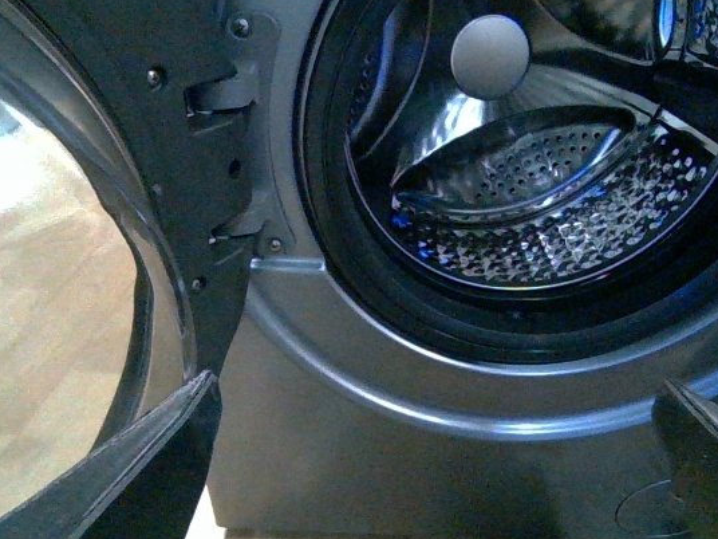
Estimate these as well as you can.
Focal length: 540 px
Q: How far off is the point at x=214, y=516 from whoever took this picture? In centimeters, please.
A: Roughly 59.0 centimeters from the viewpoint.
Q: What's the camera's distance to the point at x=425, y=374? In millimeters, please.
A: About 465 millimeters from the camera.
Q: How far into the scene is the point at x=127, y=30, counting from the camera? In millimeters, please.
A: I'd estimate 240 millimeters.
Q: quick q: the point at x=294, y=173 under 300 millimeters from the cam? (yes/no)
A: No.
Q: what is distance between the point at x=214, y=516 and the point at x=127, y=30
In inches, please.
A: They're about 20.5 inches apart.
